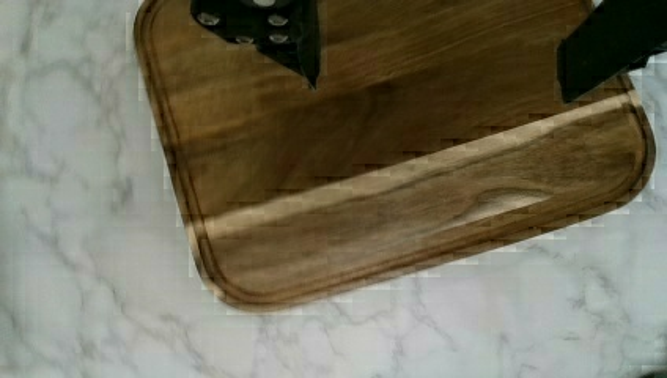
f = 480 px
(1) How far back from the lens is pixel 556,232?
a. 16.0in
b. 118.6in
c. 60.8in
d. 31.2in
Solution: a
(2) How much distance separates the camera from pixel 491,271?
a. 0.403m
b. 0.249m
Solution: a
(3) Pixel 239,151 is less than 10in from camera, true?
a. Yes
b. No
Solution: b
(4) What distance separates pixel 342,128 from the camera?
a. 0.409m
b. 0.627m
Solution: a
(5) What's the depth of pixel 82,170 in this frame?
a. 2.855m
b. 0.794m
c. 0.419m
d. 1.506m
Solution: c
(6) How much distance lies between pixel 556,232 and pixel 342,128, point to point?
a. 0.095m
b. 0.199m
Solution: b
